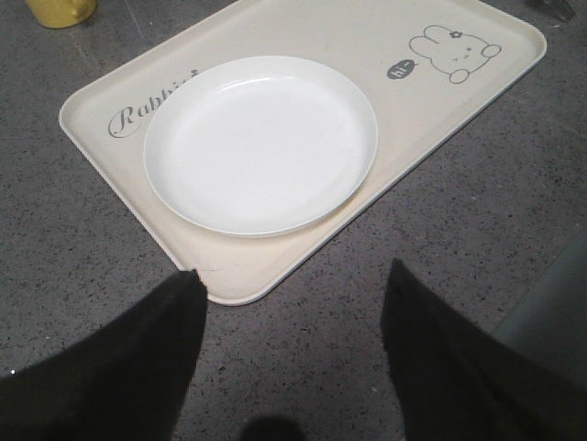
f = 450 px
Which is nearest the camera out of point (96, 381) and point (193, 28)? point (96, 381)
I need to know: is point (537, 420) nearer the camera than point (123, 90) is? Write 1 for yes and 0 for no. 1
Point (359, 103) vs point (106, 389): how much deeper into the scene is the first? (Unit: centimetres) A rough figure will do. 30
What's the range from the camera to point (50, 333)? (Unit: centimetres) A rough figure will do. 30
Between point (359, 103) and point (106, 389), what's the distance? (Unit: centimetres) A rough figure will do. 33
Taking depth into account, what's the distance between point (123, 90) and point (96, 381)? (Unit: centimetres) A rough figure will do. 40
